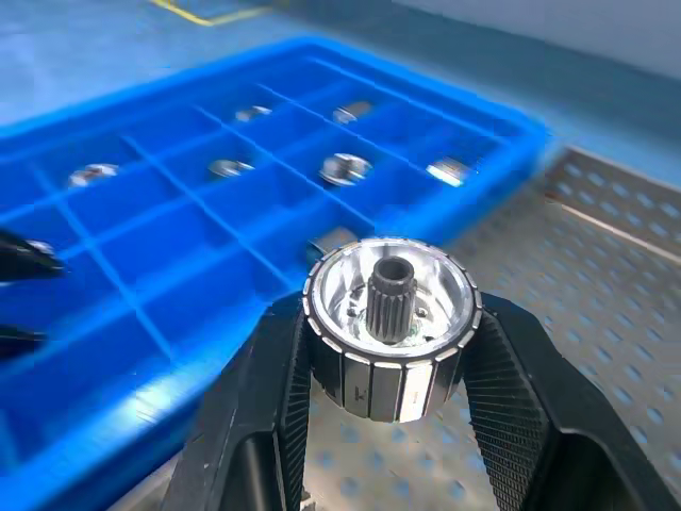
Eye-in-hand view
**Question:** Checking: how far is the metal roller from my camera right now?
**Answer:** 8.0 cm

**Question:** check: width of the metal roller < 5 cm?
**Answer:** Yes

